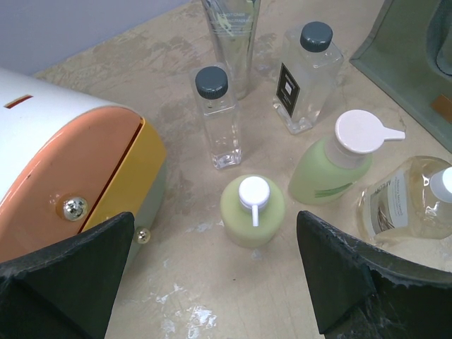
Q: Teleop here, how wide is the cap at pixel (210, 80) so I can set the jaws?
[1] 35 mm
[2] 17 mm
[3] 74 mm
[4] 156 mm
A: 1
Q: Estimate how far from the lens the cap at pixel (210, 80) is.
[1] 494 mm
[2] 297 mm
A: 2
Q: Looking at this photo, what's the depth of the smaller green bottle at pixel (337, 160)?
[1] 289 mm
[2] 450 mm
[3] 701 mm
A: 1
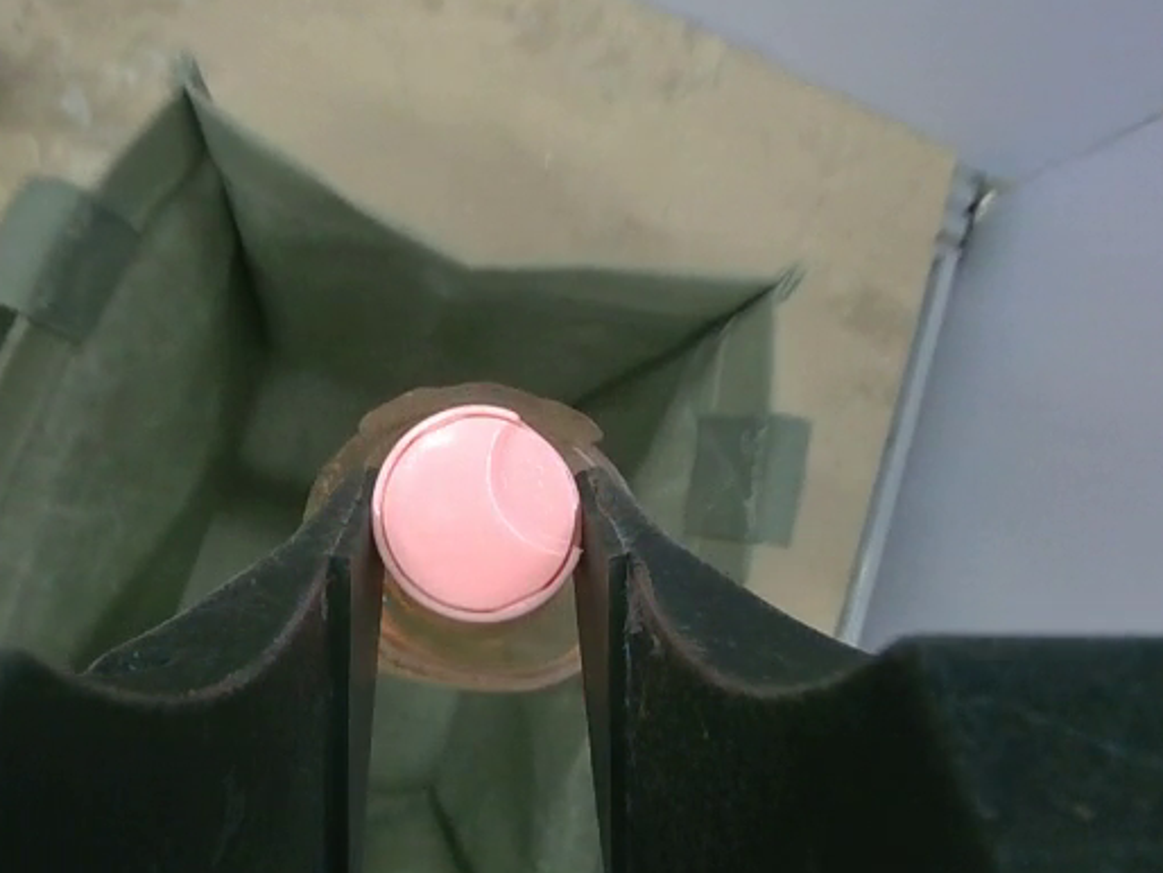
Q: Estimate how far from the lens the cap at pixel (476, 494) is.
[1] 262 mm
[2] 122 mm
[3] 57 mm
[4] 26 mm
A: 2
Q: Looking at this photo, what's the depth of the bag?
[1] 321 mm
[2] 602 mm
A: 1
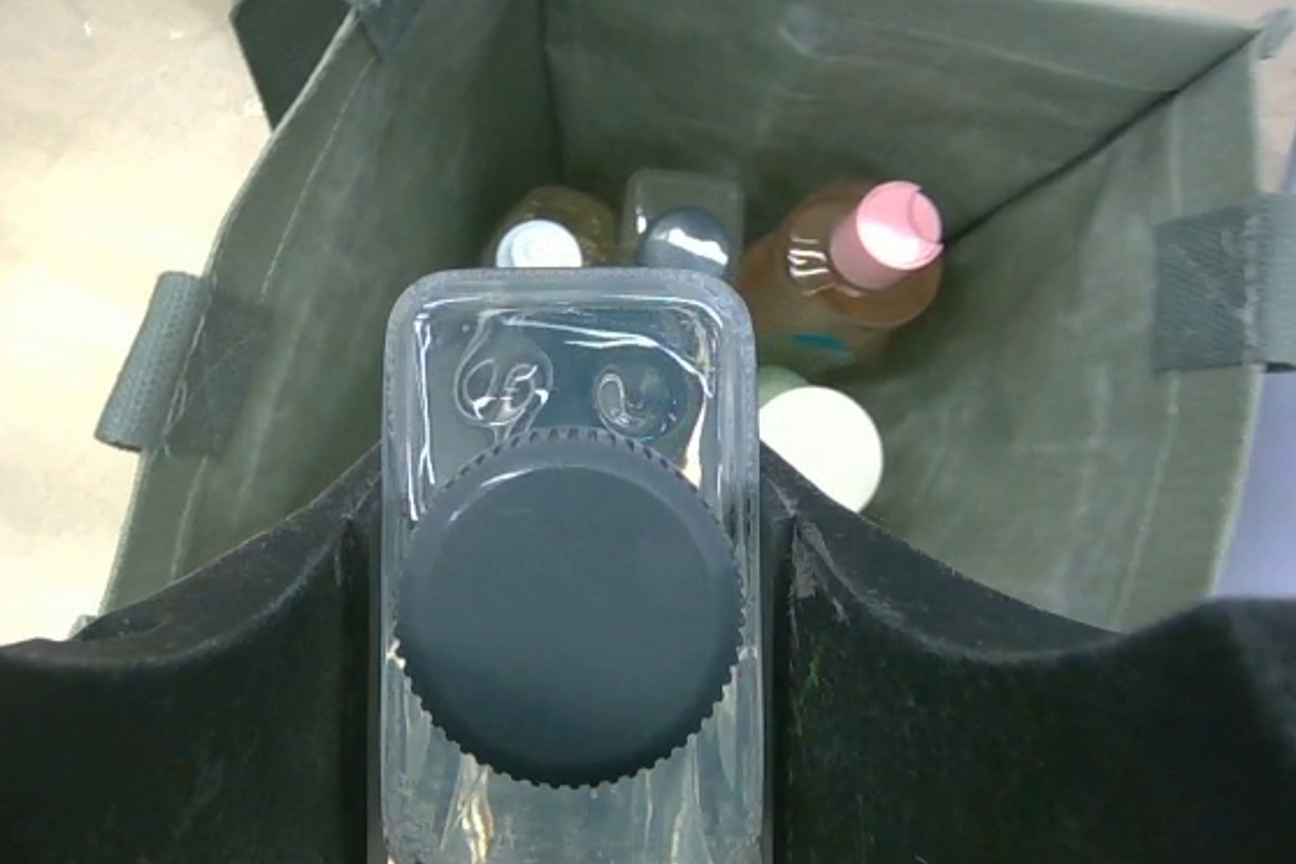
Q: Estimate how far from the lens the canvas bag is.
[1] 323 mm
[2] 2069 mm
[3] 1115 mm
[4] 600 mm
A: 1
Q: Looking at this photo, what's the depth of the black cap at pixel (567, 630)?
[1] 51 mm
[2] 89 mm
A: 2
